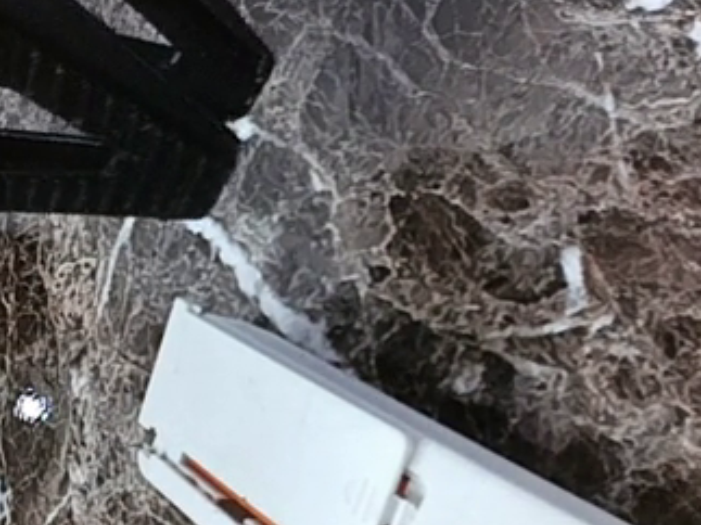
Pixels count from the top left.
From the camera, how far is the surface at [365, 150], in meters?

About 0.155 m.

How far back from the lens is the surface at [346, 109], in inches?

About 6.4 in.

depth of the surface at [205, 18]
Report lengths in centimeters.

About 10.1 cm.

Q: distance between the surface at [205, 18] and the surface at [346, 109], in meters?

About 0.064 m.

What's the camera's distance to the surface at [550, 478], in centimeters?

About 11.2 cm.

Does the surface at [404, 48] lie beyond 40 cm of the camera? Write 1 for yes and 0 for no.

0

